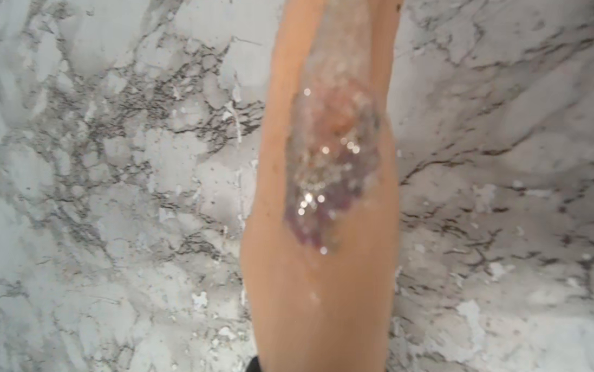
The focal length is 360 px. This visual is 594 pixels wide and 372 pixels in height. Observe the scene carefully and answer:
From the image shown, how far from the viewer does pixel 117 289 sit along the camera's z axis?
0.300 meters

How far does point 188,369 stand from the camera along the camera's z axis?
0.824 feet

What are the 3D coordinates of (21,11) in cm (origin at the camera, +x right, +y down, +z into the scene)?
(-28.3, -16.8, 37.5)

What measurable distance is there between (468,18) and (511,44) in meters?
0.018

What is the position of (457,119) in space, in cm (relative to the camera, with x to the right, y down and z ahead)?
(6.3, -2.4, 13.9)

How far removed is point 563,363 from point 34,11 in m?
0.472

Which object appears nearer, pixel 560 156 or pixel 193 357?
pixel 560 156

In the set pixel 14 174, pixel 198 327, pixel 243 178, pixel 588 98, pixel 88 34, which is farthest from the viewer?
pixel 14 174

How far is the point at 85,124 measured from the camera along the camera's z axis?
31.3 centimetres

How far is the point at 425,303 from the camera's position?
152 millimetres

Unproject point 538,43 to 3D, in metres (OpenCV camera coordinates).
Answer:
(0.083, -0.046, 0.121)

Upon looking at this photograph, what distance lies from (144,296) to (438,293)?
217 mm

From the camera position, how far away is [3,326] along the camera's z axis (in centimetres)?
46.9

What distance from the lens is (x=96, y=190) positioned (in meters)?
0.309

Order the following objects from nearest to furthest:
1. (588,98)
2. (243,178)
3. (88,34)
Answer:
(588,98)
(243,178)
(88,34)

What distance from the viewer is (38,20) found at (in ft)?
1.163

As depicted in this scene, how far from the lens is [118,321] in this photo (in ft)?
0.995

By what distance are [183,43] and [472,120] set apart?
178mm

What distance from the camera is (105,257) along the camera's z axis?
1.010ft

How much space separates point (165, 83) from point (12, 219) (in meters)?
0.320

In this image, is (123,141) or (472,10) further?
(123,141)

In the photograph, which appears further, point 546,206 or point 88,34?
point 88,34

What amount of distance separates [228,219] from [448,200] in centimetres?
12.5
